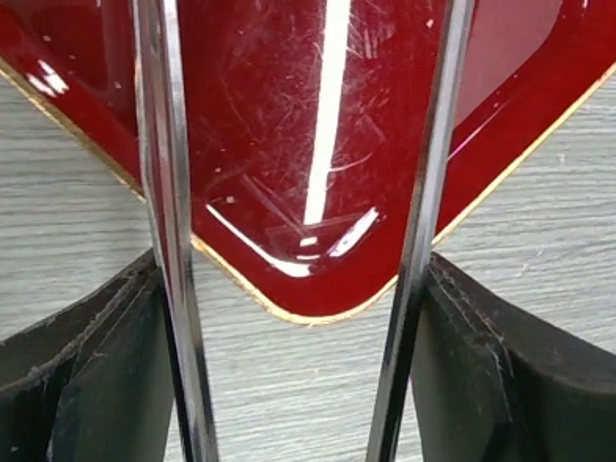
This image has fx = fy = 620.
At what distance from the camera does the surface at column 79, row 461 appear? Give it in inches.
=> 3.2
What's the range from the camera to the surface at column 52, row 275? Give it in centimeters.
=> 18.6
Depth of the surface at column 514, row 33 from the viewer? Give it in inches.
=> 8.2
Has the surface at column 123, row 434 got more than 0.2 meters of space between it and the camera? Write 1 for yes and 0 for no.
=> 0
